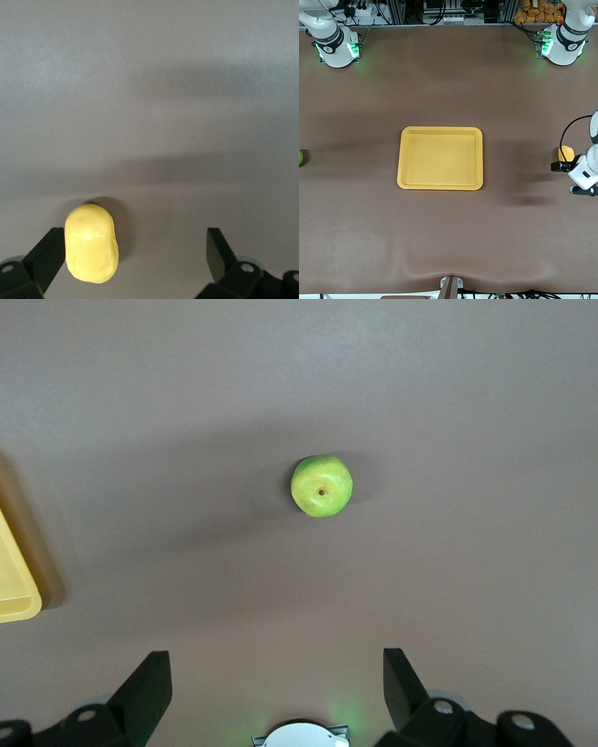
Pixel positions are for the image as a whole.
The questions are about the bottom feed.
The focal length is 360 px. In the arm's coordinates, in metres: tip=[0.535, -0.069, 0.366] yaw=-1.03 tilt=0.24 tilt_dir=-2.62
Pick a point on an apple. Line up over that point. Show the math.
Apple: at (321, 485)
Spot straight below the gripper: (291, 483)
Error right in the picture ≈ 0.038 m
Error up in the picture ≈ 0.001 m
Picture right, in the arm's axes = (cos(yaw), sin(yaw)) = (cos(-1.03), sin(-1.03)) = (0.515, -0.857)
Picture up, in the arm's axes = (-sin(yaw), cos(yaw)) = (0.857, 0.515)
Move = error right * picture right + error up * picture up = 0.038 * (0.515, -0.857) + 0.001 * (0.857, 0.515) = (0.020, -0.032) m
Target = tip + move = (0.535, -0.069) + (0.020, -0.032) = (0.555, -0.101) m
Length of the move = sqrt(0.020^2 + (-0.032)^2) = 0.038 m
Lined up before the move (within 0.02 m)? 0.038 >= 0.02, so no
